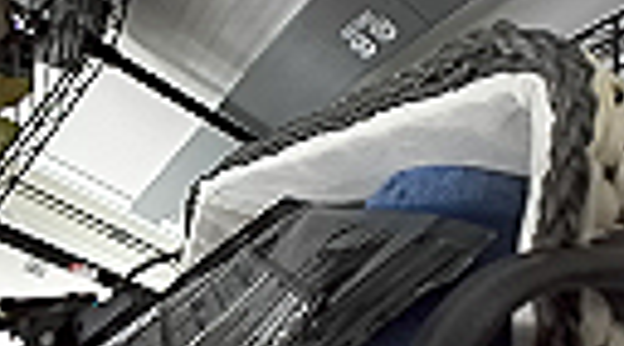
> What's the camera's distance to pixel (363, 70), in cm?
59 cm
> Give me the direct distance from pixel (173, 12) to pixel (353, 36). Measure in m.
0.32 m
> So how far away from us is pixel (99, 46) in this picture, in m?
0.70 m
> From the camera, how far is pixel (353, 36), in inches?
21 in
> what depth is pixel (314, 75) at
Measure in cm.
63 cm
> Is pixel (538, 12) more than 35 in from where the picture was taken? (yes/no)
no
